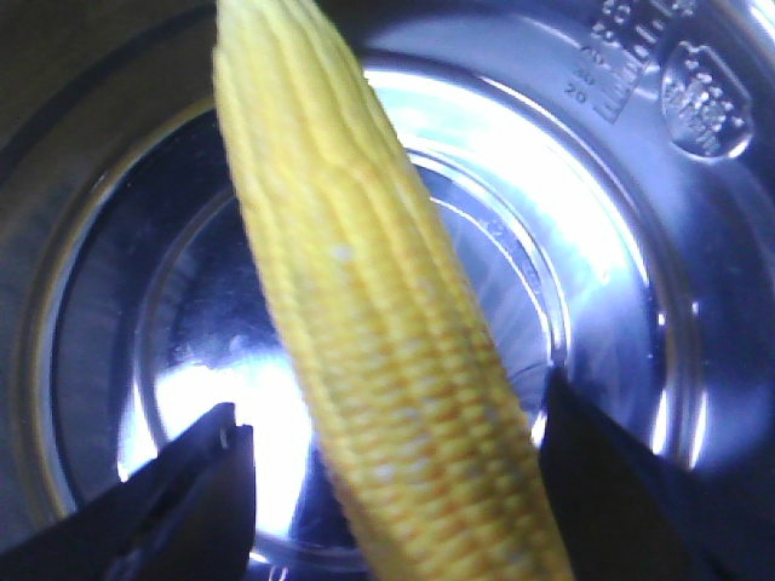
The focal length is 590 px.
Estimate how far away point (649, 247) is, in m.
0.172
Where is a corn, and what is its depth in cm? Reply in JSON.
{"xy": [374, 338], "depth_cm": 10.3}
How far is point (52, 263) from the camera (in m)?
0.168
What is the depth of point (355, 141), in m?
0.112
